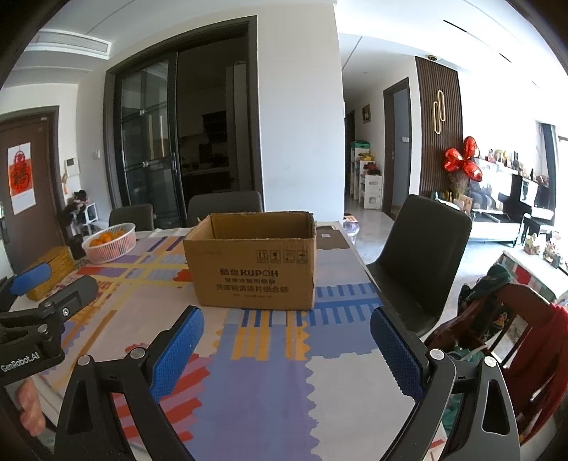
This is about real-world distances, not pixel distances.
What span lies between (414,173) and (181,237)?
2.67 m

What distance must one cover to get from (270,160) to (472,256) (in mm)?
2503

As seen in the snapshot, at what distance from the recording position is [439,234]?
63.0 cm

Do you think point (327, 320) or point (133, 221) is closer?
point (327, 320)

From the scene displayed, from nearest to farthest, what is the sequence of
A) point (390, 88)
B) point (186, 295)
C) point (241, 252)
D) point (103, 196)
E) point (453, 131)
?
1. point (241, 252)
2. point (186, 295)
3. point (103, 196)
4. point (453, 131)
5. point (390, 88)

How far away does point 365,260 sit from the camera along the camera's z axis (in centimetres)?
208.5

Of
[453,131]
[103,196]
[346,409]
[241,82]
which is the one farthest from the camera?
[453,131]

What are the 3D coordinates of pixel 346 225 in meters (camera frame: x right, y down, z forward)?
(0.607, -0.191, 2.193)

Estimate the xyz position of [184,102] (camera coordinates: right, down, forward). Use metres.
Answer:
(-0.967, -1.329, 1.568)

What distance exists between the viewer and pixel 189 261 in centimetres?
37.7

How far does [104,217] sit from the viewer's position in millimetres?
1706

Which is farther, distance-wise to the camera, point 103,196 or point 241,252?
point 103,196

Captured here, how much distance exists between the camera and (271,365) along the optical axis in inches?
11.64

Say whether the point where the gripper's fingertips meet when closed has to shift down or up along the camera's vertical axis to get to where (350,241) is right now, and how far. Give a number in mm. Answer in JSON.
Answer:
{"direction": "up", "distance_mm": 45}

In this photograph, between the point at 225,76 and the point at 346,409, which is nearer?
the point at 346,409

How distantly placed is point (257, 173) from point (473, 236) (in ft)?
9.27

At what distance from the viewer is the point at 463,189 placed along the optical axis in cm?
200.4

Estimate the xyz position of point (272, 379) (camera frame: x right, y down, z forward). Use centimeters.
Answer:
(-2.1, 19.5, 27.3)

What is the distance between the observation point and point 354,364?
28.6 centimetres

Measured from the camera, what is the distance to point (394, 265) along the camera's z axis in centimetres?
84.5

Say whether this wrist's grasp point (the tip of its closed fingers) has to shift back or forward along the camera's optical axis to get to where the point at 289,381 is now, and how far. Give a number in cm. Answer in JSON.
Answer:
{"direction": "forward", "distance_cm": 14.0}

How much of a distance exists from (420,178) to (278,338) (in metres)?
2.61

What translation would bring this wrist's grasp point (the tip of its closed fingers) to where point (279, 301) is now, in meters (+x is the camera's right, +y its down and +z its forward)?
(-0.016, 0.071, 0.272)

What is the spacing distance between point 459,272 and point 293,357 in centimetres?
222.4

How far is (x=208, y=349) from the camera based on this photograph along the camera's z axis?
322 mm

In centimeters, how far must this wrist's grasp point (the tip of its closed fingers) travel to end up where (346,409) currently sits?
21.4

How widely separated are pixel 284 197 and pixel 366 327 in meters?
1.35
